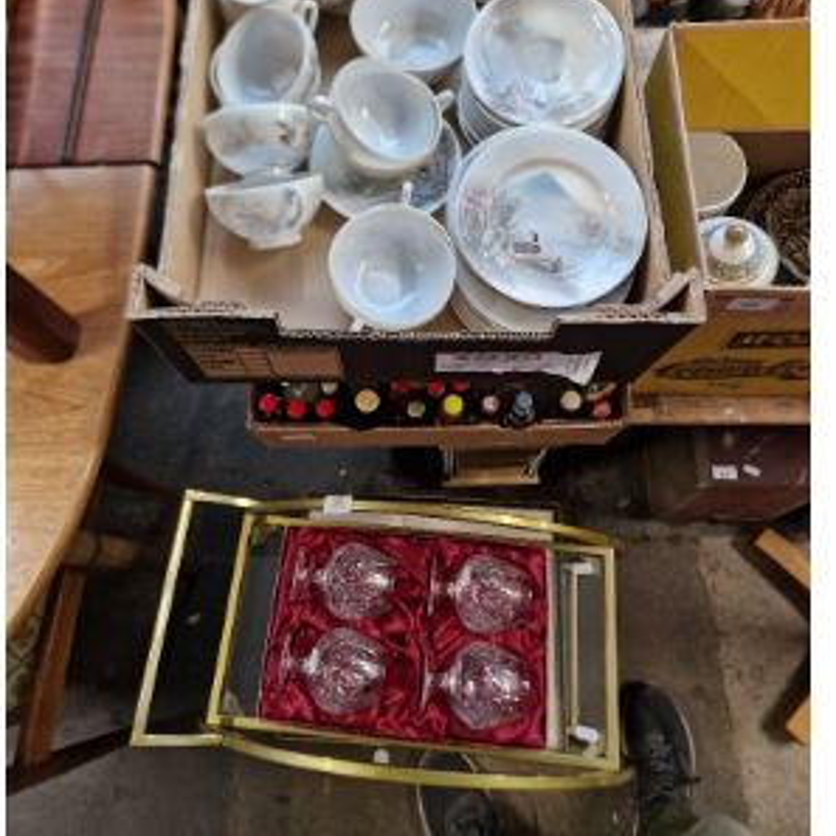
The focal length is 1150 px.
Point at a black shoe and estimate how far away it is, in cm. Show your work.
Position in the image: (657, 747)
Opposite edges: (643, 685), (671, 803)
Size in pixels = sqrt((671 - 643)**2 + (803 - 685)**2) = 121 px
True size ~ 15.6 cm
Depth = focal length * true size / size in pixels = 1150 * 15.6 / 121 = 148.3 cm
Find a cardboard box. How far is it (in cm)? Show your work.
Position in the image: (772, 144)
Opposite edges: (736, 23), (738, 392)
Size in pixels = sqrt((738 - 736)**2 + (392 - 23)**2) = 369 px
True size ~ 39.0 cm
Depth = focal length * true size / size in pixels = 1150 * 39.0 / 369 = 121.5 cm
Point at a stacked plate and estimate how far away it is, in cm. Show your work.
Position in the image: (541, 229)
Opposite edges: (468, 327), (603, 144)
Size in pixels = sqrt((603 - 468)**2 + (327 - 144)**2) = 227 px
True size ~ 22.6 cm
Depth = focal length * true size / size in pixels = 1150 * 22.6 / 227 = 114.5 cm
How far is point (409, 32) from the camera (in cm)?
127.1
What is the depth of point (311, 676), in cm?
116.4
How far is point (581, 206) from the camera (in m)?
1.151
